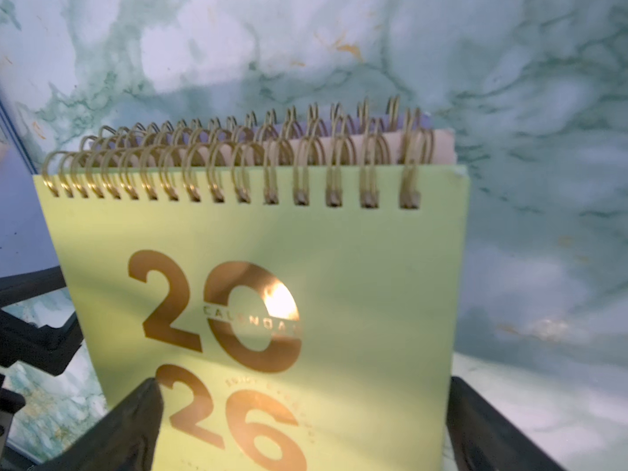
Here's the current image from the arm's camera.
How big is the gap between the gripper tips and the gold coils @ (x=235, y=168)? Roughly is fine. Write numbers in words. three inches
